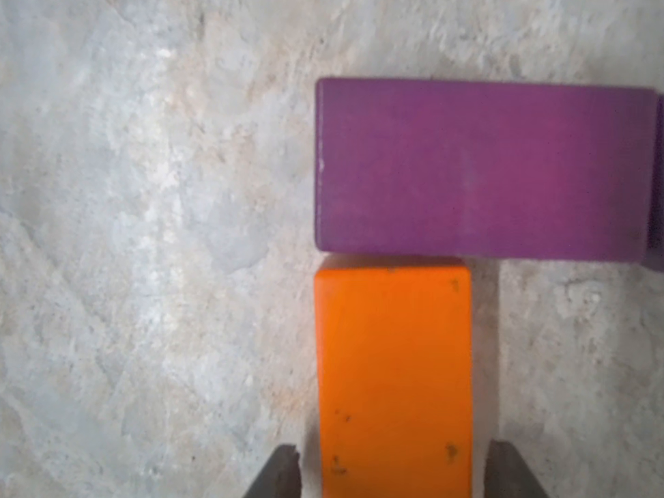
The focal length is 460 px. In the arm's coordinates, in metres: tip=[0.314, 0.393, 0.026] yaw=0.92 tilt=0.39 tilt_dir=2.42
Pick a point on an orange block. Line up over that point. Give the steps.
Orange block: at (393, 404)
Spot straight below the gripper: (394, 464)
Gap right in the picture ~ -0.001 m
Gap up in the picture ~ 0.018 m
Picture right, in the arm's axes = (cos(yaw), sin(yaw)) = (cos(0.92), sin(0.92)) = (0.606, 0.796)
Picture up, in the arm's axes = (-sin(yaw), cos(yaw)) = (-0.796, 0.606)
Move = gap right * picture right + gap up * picture up = -0.001 * (0.606, 0.796) + 0.018 * (-0.796, 0.606) = (-0.015, 0.010) m
New position = tip + move = (0.314, 0.393) + (-0.015, 0.010) = (0.299, 0.403) m
Length of the move = sqrt((-0.015)**2 + 0.010**2) = 0.018 m
Lined up before moving (within 0.02 m)? 0.018 < 0.02, so yes
